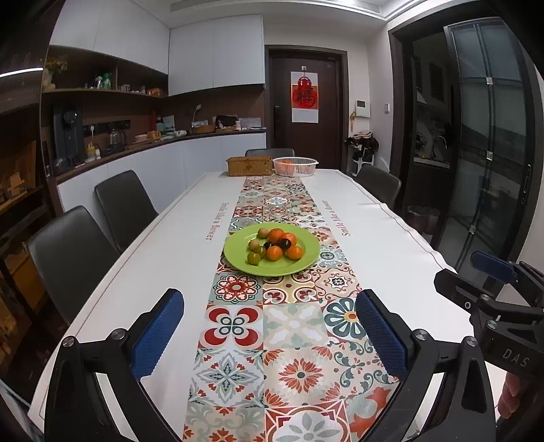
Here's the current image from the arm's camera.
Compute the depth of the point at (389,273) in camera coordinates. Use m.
0.406m
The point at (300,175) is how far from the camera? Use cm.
112.4cm
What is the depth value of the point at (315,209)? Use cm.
72.0cm
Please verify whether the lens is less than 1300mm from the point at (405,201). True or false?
false
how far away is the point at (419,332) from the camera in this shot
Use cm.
6.3cm
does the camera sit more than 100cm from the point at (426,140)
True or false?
true
